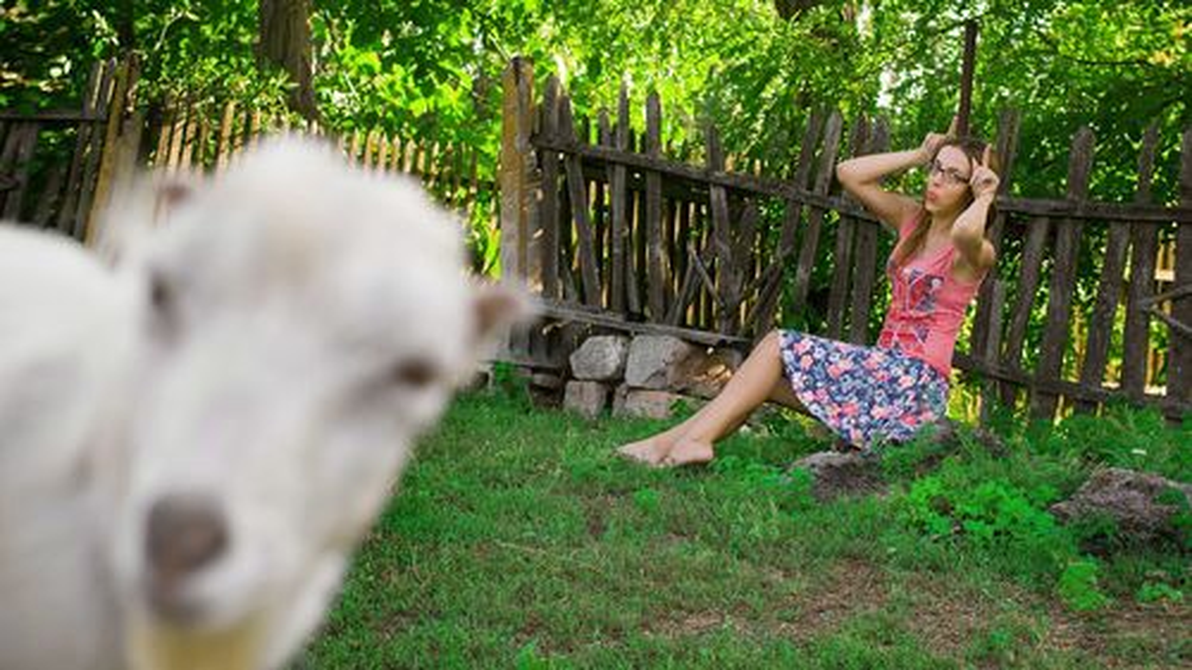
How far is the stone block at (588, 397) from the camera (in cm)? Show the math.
Endpoints: (562, 400), (608, 400)
Actual span ≈ 30.1 cm
Span in the image = 608 - 562 = 46 px
Focal length ≈ 1480 px
Depth = focal length * actual span / span in the image = 1480 * 30.1 / 46 = 968.4 cm
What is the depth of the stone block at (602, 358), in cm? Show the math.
Endpoints: (569, 358), (626, 358)
Actual span ≈ 37.5 cm
Span in the image = 626 - 569 = 57 px
Depth = focal length * actual span / span in the image = 1480 * 37.5 / 57 = 973.7 cm
